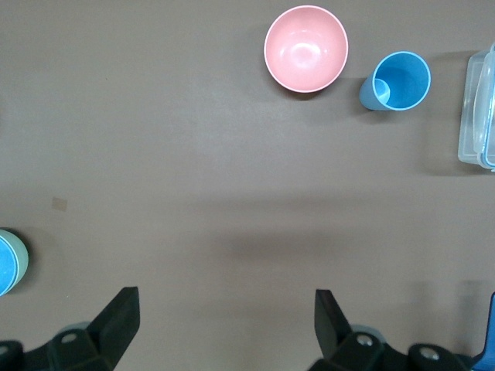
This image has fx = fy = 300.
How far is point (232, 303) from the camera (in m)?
0.60
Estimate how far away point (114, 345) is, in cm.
12.1
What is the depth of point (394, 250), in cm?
57.0
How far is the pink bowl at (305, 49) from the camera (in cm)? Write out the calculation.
Real size ~ 13.6 cm
Opposite edges: (264, 49), (348, 49)
Size in pixels = 348 - 264 = 84 px
Depth = focal length * real size / size in pixels = 300 * 13.6 / 84 = 48.6 cm
